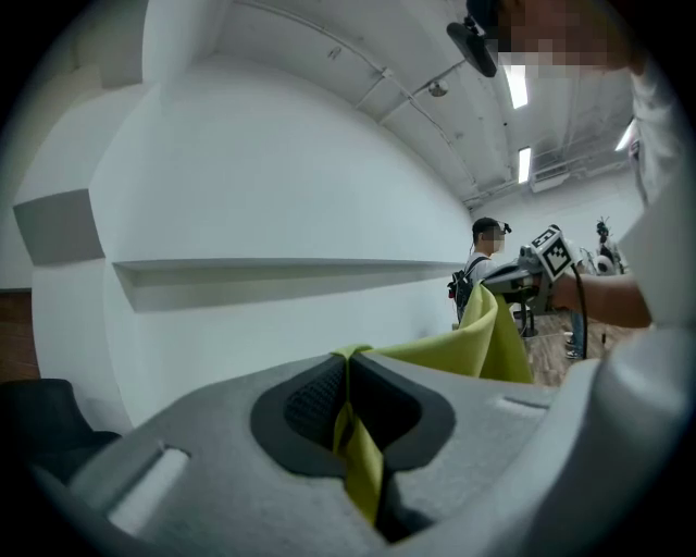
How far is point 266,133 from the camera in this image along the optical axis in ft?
1.976

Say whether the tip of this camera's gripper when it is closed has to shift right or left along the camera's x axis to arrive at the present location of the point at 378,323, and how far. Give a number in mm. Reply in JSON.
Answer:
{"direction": "right", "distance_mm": 199}

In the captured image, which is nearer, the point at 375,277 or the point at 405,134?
the point at 375,277

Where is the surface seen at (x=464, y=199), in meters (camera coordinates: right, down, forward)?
(2.728, -1.758, 3.121)

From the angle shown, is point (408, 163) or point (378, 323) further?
point (408, 163)

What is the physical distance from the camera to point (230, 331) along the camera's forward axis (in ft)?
1.776

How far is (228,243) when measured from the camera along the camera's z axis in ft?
1.524

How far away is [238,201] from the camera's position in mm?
501

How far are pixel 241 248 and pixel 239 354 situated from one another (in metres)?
0.411

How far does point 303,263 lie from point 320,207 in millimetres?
273

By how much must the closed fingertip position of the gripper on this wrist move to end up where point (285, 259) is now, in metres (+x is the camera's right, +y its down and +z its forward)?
(-0.244, -0.115, 0.498)

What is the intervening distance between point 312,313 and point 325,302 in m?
0.091

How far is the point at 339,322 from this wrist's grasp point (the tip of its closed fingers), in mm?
769

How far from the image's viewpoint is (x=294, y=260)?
639mm

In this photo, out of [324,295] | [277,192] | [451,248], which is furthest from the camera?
[451,248]

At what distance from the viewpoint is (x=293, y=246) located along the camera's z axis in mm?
607

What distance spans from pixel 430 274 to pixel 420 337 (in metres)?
0.666

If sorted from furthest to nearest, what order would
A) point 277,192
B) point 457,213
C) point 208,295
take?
point 457,213
point 277,192
point 208,295

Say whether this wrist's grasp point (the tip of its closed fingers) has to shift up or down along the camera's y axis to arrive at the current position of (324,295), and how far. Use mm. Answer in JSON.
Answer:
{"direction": "down", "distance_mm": 48}

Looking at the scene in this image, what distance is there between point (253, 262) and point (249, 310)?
199mm

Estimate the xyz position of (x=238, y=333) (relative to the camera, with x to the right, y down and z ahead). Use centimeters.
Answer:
(-42.6, 22.9, 56.0)

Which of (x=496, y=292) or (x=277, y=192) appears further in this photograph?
(x=277, y=192)

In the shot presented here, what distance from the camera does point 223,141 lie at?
0.471 m

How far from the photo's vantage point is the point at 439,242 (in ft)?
5.208

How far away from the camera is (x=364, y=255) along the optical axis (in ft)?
2.745

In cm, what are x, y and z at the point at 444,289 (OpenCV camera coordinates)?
(115.5, 17.2, 178.0)

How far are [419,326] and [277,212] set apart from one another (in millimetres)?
1334
